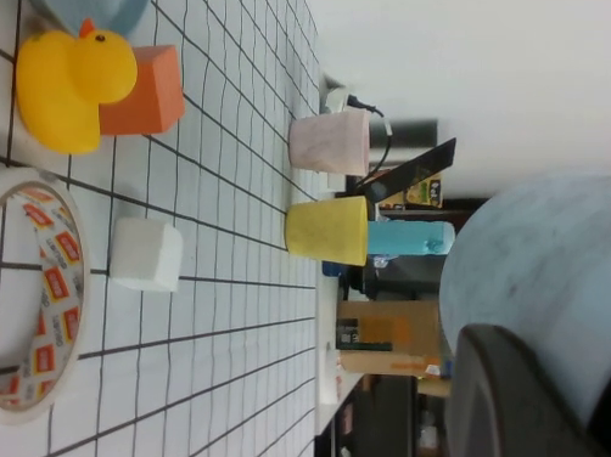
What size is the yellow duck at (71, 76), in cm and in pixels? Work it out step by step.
Real span ≈ 5.1 cm
Edges: (34, 136), (99, 31)
Span in pixels = sqrt((99 - 34)^2 + (136 - 31)^2) = 123 px
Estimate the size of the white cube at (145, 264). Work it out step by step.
Real span ≈ 3.7 cm
Edges: (143, 290), (150, 218)
Span in pixels = sqrt((150 - 143)^2 + (290 - 218)^2) = 72 px
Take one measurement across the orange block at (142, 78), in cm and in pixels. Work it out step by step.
Real span ≈ 4.2 cm
Edges: (142, 48), (142, 134)
Span in pixels = 134 - 48 = 86 px
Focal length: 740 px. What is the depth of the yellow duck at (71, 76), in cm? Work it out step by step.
Depth = focal length * real span / span in pixels = 740 * 5.1 / 123 = 30.7 cm
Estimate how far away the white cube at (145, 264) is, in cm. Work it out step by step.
Depth = focal length * real span / span in pixels = 740 * 3.7 / 72 = 38.0 cm
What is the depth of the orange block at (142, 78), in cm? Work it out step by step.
Depth = focal length * real span / span in pixels = 740 * 4.2 / 86 = 36.1 cm
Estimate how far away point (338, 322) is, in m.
1.33
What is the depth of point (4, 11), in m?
0.29
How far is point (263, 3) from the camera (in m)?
0.74
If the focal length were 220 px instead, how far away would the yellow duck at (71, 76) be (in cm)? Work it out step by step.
Depth = focal length * real span / span in pixels = 220 * 5.1 / 123 = 9.1 cm
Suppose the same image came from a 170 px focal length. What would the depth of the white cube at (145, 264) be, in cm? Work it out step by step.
Depth = focal length * real span / span in pixels = 170 * 3.7 / 72 = 8.7 cm
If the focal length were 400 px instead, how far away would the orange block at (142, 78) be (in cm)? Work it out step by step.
Depth = focal length * real span / span in pixels = 400 * 4.2 / 86 = 19.5 cm
